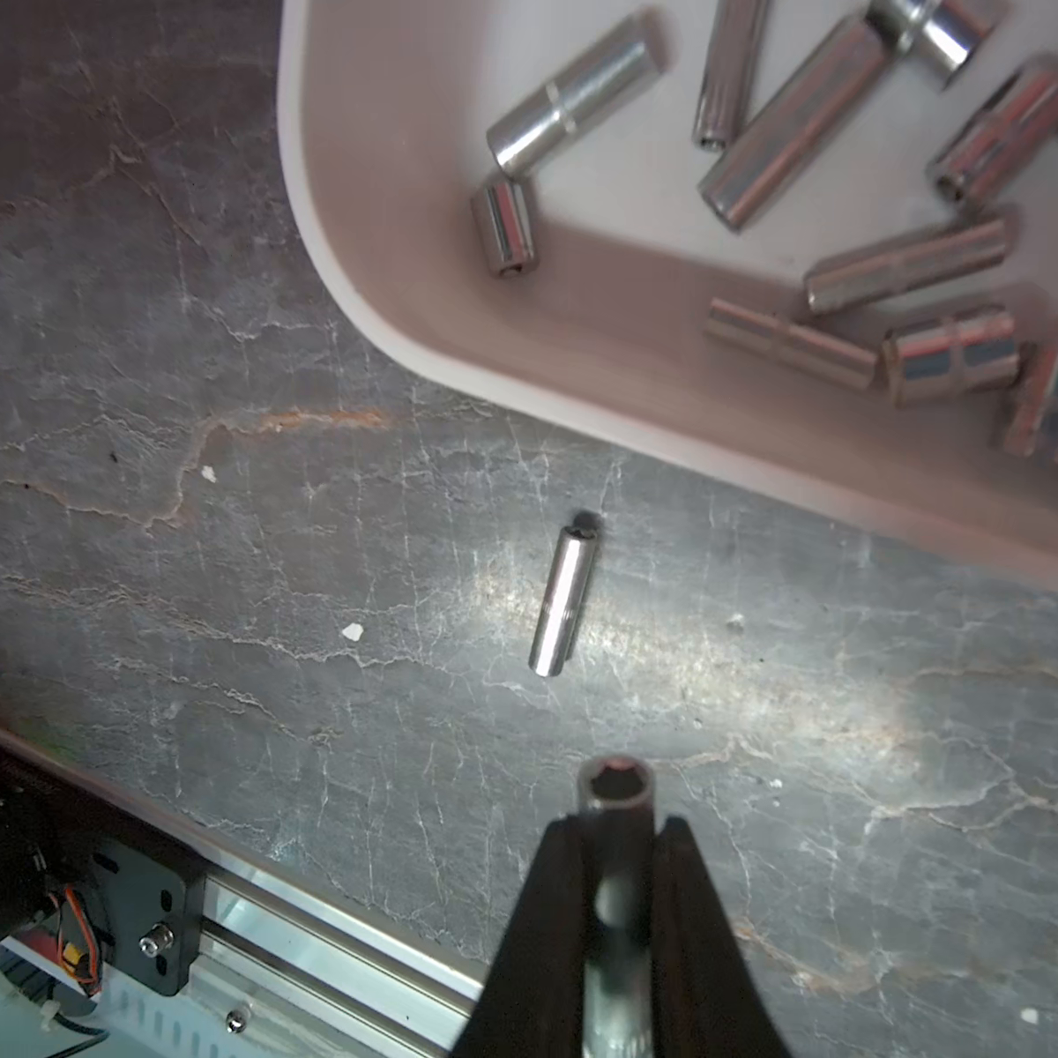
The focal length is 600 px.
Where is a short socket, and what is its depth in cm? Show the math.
Position in the image: (1015, 122)
Endpoints: (979, 108), (1030, 157)
Span in pixels = sqrt((1030 - 979)^2 + (157 - 108)^2) = 71 px
Physical span ≈ 1.7 cm
Distance = focal length * physical span / span in pixels = 600 * 1.7 / 71 = 14.4 cm
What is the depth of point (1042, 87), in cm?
14.3
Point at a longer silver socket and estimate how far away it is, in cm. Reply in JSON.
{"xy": [603, 78], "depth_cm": 16.7}
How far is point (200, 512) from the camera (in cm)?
24.0
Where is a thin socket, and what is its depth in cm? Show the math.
Position in the image: (809, 350)
Endpoints: (707, 316), (875, 373)
Span in pixels = sqrt((875 - 707)^2 + (373 - 316)^2) = 177 px
Physical span ≈ 4.7 cm
Distance = focal length * physical span / span in pixels = 600 * 4.7 / 177 = 15.9 cm
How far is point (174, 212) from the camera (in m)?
0.219
